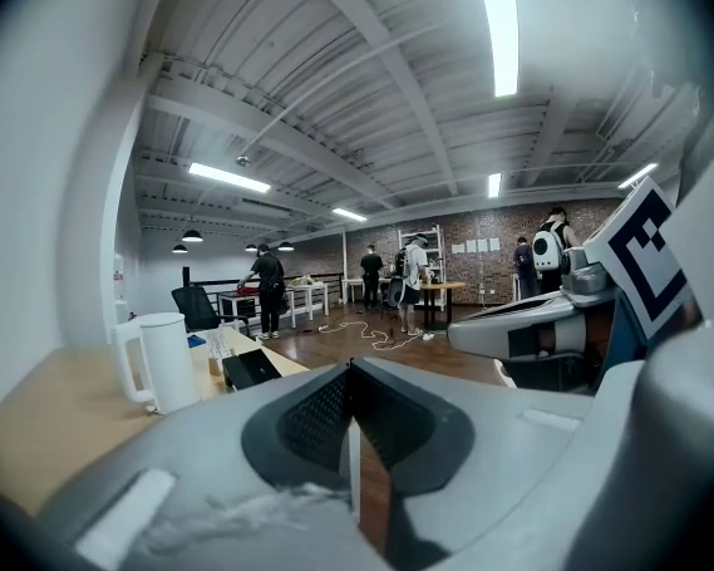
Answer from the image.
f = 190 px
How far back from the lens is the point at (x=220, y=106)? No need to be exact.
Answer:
About 4 feet.
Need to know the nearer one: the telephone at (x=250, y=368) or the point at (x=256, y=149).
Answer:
The telephone at (x=250, y=368).
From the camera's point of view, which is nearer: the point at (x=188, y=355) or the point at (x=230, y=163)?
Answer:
The point at (x=188, y=355).
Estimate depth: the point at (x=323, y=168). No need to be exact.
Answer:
About 8 feet.
